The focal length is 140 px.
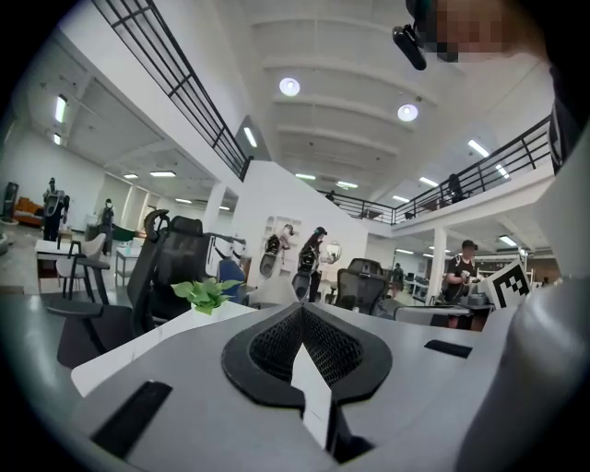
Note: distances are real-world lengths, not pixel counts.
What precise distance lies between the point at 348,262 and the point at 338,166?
5.27 m

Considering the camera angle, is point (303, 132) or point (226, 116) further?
point (303, 132)

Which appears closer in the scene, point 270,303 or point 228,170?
point 270,303

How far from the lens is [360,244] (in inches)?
140.91

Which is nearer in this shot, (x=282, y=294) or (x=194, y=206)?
(x=282, y=294)

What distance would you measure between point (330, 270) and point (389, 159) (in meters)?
5.75

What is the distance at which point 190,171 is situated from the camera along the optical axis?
2.97m

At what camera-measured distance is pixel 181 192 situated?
4.41 m

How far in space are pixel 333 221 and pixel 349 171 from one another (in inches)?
179.43

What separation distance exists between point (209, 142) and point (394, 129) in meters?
6.00

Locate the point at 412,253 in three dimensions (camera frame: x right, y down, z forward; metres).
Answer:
(5.675, 0.874, 5.816)

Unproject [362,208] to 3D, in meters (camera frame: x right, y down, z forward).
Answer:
(2.627, -1.103, 5.387)

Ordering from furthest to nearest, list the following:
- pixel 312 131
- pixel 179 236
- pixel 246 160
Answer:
pixel 312 131
pixel 246 160
pixel 179 236

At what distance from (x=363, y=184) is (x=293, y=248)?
20.849ft

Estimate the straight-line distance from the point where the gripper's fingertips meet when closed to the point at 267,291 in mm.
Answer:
1281

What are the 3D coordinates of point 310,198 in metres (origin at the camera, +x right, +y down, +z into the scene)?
(0.316, -1.019, 3.756)

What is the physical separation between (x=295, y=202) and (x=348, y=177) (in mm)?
4989

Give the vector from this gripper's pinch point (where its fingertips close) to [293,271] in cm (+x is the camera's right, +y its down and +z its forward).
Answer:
(-13.2, 81.8, 320.3)

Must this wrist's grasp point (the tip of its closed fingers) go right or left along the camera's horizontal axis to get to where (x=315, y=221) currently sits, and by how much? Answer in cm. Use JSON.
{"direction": "right", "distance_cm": 43.6}

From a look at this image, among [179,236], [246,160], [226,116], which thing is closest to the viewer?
[179,236]

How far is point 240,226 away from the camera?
11.719ft

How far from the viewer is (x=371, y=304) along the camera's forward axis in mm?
1277

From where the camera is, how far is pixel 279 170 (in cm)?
396.3

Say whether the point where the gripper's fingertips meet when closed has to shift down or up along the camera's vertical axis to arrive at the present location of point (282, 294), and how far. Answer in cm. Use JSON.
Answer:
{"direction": "down", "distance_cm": 51.1}

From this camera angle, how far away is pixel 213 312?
1.267 ft

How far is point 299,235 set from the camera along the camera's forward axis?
3.51 meters

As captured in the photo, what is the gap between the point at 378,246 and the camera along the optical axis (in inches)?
234.63
